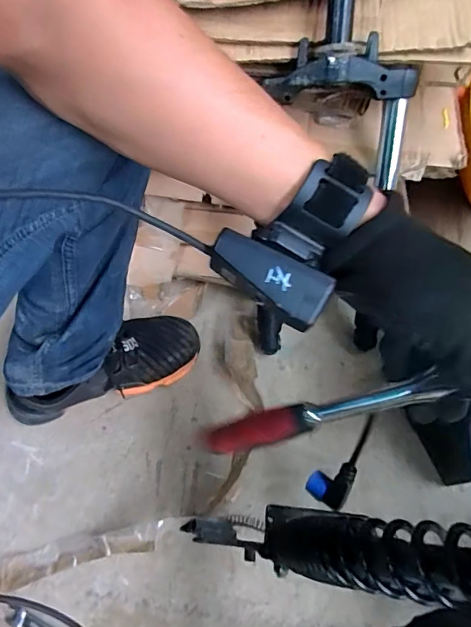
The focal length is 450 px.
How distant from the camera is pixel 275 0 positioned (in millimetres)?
470

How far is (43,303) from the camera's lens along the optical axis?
429 millimetres

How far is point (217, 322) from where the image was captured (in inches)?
27.07

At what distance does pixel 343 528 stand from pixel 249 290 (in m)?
0.236

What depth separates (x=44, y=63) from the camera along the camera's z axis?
20.6 centimetres

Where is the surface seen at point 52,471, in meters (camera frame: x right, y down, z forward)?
(-0.245, 0.207, 0.586)

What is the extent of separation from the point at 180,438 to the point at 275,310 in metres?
0.403

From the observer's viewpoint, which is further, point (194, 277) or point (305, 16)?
point (194, 277)

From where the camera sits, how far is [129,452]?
1.983 feet

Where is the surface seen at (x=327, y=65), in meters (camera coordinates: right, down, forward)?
(0.096, -0.266, 0.473)

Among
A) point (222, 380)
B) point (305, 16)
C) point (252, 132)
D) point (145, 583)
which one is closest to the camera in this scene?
point (252, 132)

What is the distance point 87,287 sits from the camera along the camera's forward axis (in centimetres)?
43.5

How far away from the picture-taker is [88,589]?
54.1 cm

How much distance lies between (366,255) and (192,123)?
11.7 centimetres

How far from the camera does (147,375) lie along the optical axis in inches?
23.37

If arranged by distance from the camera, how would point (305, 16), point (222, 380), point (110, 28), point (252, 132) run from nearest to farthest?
point (110, 28), point (252, 132), point (305, 16), point (222, 380)

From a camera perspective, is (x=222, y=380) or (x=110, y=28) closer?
(x=110, y=28)

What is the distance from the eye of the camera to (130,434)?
0.610 metres

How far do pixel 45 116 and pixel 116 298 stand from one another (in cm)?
26.5

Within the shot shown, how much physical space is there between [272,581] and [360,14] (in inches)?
25.75

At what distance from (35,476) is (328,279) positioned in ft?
1.670

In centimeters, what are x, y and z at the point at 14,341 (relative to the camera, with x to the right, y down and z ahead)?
(-24.7, 3.1, 47.0)
